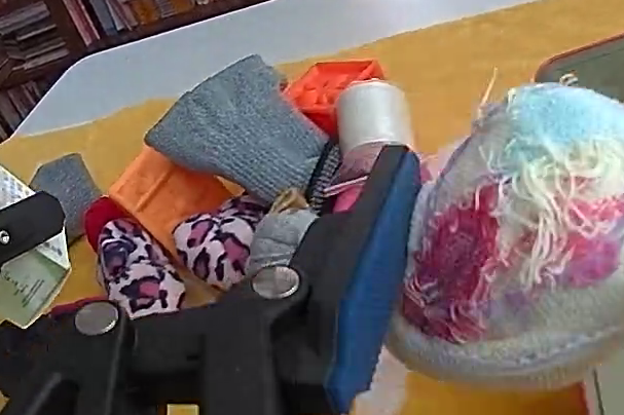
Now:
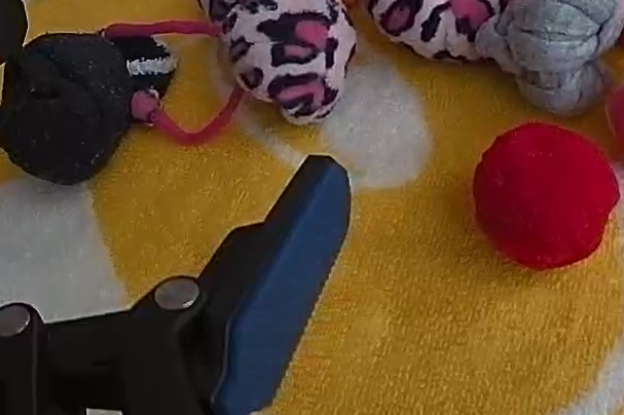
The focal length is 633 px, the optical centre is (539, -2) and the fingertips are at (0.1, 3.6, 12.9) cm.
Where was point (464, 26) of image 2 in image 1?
[236, 265]
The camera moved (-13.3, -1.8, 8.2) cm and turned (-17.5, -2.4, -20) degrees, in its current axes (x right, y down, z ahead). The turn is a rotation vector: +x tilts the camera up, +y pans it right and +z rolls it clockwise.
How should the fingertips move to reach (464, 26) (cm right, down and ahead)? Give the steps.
Same point in image 1: (236, 265)
Lens distortion: too large to triangulate
Estimated depth ≈ 20.7 cm
Right of the camera = (x - centre x) · depth / focal length = (464 - 539) · 20.7 / 633 = -2.5 cm
Down from the camera = (y - centre y) · depth / focal length = (26 - (-2)) · 20.7 / 633 = 0.9 cm
From the fingertips = (right, down, depth) - fingertips = (-2.5, 0.9, 20.7) - (0.1, 3.6, 12.9) = (-2.6, -2.7, 7.8) cm
Would the fingertips close on that exact spot? no
